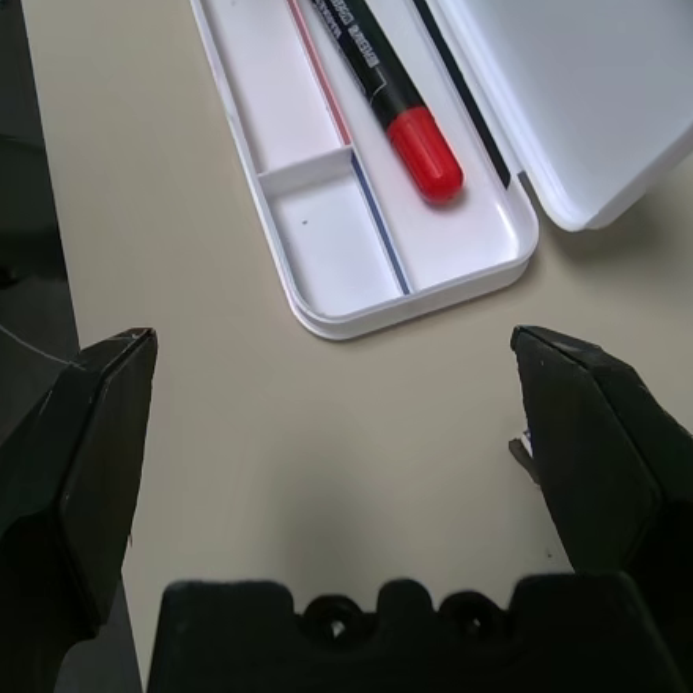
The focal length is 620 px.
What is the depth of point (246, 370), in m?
0.21
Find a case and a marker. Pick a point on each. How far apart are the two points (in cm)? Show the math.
Case: pixel (574, 63), depth: about 18.6 cm
Marker: pixel (381, 77), depth: about 22.6 cm
Offset across the image: about 5.3 cm
Depth offset = 22.6 - 18.6 = 4.0 cm
Total distance = sqrt(offset across the image^2 + depth offset^2) = sqrt(5.3^2 + 4.0^2) = 6.6 cm
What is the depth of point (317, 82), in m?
0.24
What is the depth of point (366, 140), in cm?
23.2
